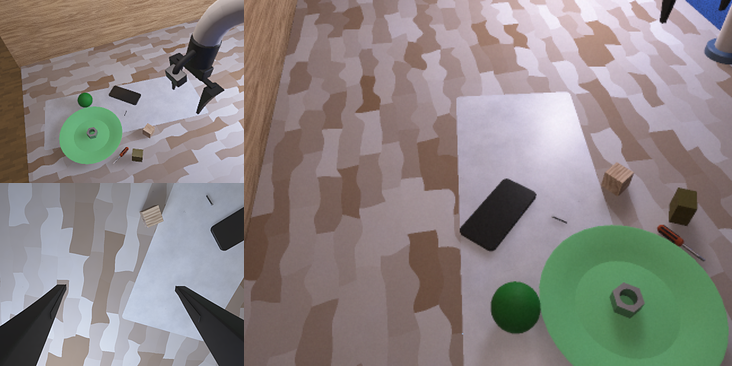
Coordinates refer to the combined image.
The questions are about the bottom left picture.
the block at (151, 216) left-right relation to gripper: Right
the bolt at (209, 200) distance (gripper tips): 13.9 inches
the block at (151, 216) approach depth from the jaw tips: 9.5 inches
